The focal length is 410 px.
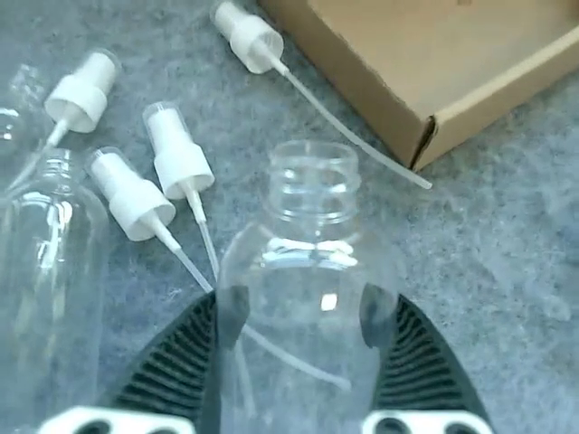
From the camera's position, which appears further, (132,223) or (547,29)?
(547,29)

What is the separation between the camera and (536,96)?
202mm

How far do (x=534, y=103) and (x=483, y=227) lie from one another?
7.3 centimetres

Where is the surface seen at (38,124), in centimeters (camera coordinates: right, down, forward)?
(-13.5, -4.8, 21.1)

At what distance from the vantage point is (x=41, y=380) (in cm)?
16.3

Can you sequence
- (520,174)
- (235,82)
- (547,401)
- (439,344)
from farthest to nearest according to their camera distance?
(235,82) → (520,174) → (547,401) → (439,344)

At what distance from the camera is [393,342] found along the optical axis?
0.344ft

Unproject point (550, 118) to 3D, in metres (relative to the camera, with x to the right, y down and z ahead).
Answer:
(0.120, -0.047, 0.196)

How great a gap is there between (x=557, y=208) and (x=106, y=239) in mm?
197

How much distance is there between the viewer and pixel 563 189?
0.181 meters

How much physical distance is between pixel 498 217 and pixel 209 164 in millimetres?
134

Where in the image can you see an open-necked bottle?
(312, 235)

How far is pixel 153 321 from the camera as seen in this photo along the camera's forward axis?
0.558 ft

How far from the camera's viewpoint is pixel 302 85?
0.210m

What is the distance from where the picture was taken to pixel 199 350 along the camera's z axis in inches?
3.85

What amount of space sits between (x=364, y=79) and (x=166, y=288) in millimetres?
123

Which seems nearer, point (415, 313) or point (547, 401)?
point (415, 313)

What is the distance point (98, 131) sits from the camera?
208mm
